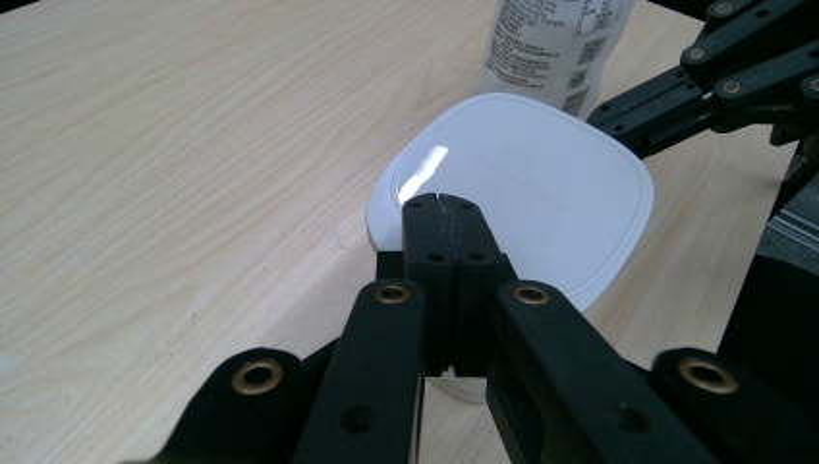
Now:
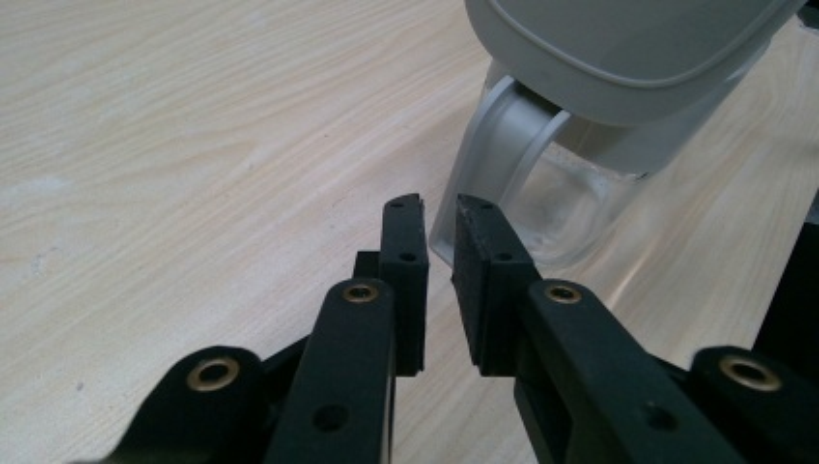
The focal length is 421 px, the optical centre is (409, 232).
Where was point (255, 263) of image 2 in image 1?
hidden
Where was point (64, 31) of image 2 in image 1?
[13, 180]
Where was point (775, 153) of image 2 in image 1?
[712, 221]
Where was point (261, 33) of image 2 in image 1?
[202, 152]
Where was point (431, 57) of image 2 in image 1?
[369, 155]
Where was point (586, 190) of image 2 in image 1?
hidden
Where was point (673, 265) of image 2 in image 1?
hidden
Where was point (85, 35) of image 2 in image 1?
[33, 181]
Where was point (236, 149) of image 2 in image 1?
[179, 297]
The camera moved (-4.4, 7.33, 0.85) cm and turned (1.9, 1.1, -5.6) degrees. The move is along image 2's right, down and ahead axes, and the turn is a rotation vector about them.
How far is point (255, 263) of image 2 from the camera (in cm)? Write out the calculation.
Match in image 1: hidden, so can't triangulate
Estimated depth ≈ 18.0 cm
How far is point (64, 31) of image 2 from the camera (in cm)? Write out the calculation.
Match in image 1: (13, 180)
Lens distortion: small
Corrected for the turn = (13, 180) rotated by (-1.9, -1.1, 5.6) degrees = (6, 154)
Parallax in y = 154 - 31 = 123 px
Pixels from centre = 154 - 232 = -78 px
Depth = (focal length × move down - pixels from centre × move ahead) / parallax = (421 × 7.33 - (-78) × 0.85) / 123 = (3085.93 - (-66.3)) / 123 = 3152.23 / 123 = 25.6 cm
